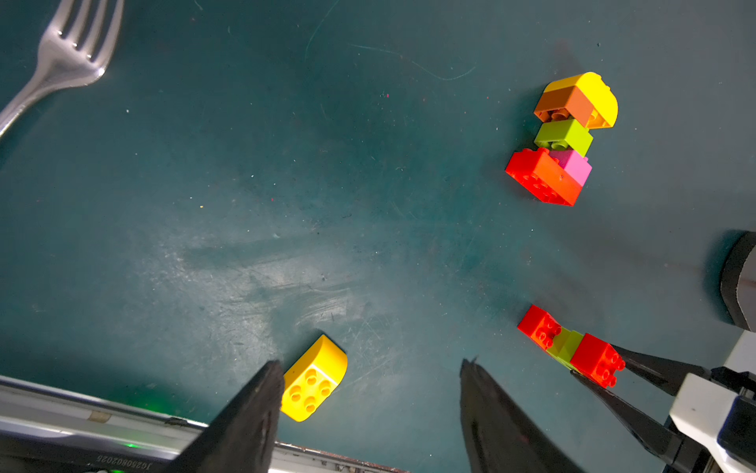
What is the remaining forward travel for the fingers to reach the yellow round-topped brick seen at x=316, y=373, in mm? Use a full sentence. Along the gripper's pointing direction, the yellow round-topped brick seen at x=316, y=373 lies ahead of the fingertips by 73 mm.
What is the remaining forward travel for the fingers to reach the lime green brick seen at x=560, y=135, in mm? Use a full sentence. Along the gripper's pointing direction, the lime green brick seen at x=560, y=135 lies ahead of the fingertips by 171 mm.
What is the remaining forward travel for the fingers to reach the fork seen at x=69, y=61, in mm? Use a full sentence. Along the gripper's pointing direction, the fork seen at x=69, y=61 lies ahead of the fingertips by 103 mm.
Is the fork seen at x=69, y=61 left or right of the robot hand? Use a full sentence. Relative to the end effector, the fork seen at x=69, y=61 falls on the left.
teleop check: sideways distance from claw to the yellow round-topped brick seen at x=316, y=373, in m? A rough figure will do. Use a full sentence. The lateral move that lines the hand up with the yellow round-topped brick seen at x=316, y=373 is 0.04 m to the left.
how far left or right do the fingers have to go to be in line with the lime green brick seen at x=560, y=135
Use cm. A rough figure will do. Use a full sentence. The side offset from the fingertips to the lime green brick seen at x=560, y=135 works out to 16 cm to the right.
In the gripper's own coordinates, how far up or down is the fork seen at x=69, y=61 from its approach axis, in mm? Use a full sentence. The up/down move of the end effector in its own frame that lines it up with the fork seen at x=69, y=61 is 99 mm up.
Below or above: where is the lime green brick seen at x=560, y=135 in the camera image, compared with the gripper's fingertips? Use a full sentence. The lime green brick seen at x=560, y=135 appears above the gripper's fingertips in the camera image.
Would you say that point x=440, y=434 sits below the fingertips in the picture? Yes.
